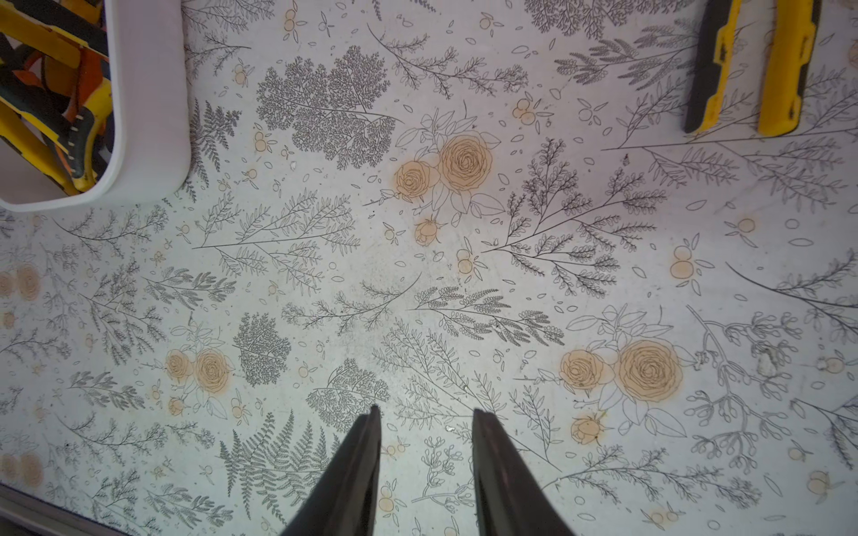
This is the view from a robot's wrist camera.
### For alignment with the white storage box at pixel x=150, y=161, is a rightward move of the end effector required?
no

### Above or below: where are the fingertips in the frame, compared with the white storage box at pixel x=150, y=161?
below

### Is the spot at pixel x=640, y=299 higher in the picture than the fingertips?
yes

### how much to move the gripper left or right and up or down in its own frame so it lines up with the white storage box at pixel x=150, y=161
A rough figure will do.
left: 23 centimetres, up: 5 centimetres

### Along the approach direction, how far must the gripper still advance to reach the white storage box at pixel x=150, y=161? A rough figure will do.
20 centimetres

